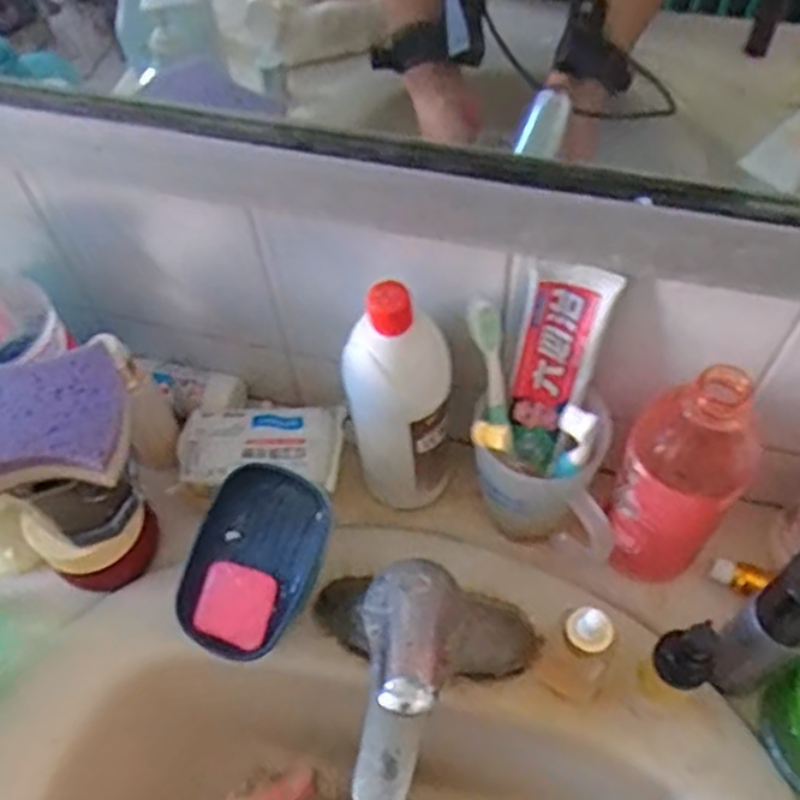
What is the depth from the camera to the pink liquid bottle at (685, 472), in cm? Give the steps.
Edge pixels: (736, 366), (632, 577)
Physical span parallel to the image plane: about 13.3 cm
Span in pixels = sqrt((736 - 632)^2 + (577 - 366)^2) = 235 px
Focal length: about 800 px
Depth = focal length * physical span / span in pixels = 800 * 13.3 / 235 = 45.3 cm
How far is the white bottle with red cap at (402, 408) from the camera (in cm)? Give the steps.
Edge pixels: (396, 279), (396, 509)
Physical span parallel to the image plane: about 14.3 cm
Span in pixels = 509 - 279 = 230 px
Depth = focal length * physical span / span in pixels = 800 * 14.3 / 230 = 49.7 cm
